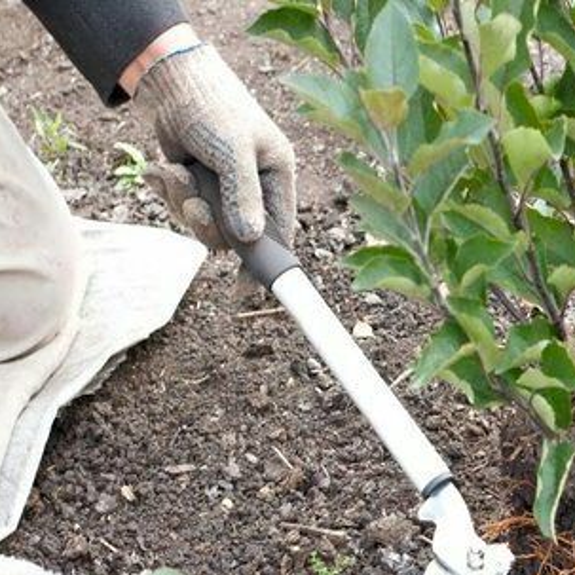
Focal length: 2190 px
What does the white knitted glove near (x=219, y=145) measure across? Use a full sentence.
To fit around the white knitted glove near (x=219, y=145), the fingers should spread 0.4 ft.
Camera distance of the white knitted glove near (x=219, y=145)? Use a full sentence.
The range from the camera to the white knitted glove near (x=219, y=145) is 6.8 ft.
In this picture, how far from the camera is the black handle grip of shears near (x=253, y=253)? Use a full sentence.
The black handle grip of shears near (x=253, y=253) lies at roughly 6.6 ft from the camera.
